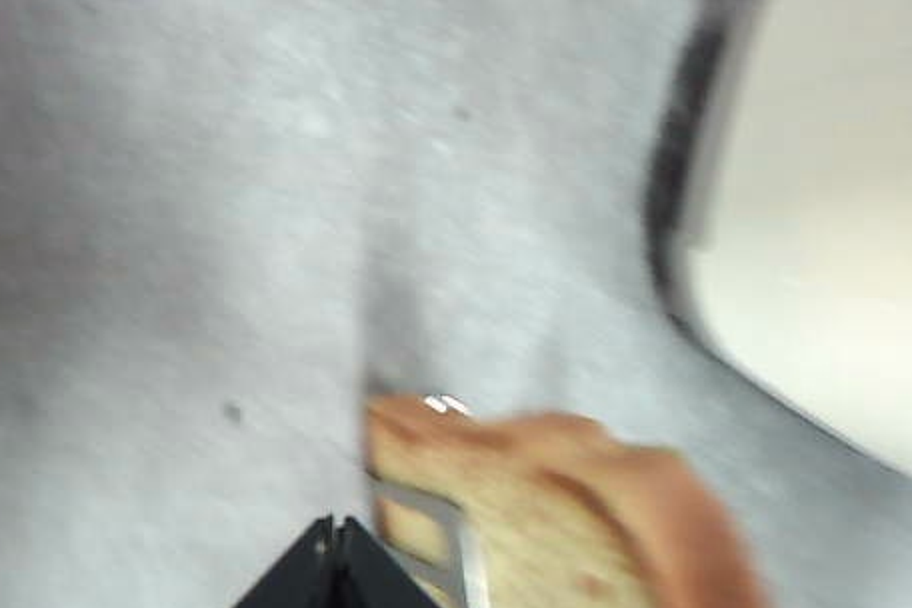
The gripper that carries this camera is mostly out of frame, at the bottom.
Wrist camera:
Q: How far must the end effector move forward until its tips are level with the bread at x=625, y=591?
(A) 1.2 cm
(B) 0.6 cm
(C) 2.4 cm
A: C
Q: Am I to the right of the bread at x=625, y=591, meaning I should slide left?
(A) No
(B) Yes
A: A
